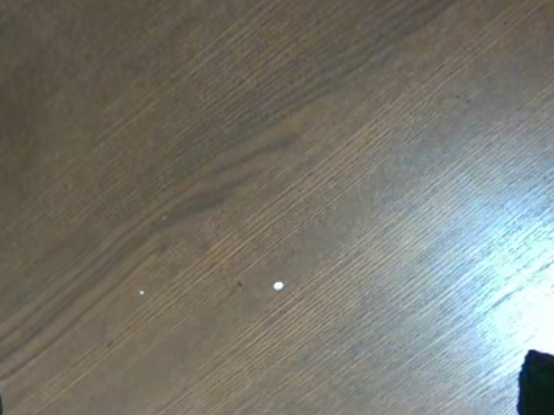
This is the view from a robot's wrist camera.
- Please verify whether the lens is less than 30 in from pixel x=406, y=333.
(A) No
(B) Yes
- (B)
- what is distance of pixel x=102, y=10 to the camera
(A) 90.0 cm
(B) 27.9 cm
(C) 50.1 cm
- (B)
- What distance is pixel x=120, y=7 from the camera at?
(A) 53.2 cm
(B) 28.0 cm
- (B)
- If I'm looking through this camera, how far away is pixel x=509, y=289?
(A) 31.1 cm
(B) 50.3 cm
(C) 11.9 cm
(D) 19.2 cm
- (A)
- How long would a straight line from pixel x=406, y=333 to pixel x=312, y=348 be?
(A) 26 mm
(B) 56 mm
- (B)
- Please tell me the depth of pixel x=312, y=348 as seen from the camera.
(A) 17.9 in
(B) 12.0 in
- (B)
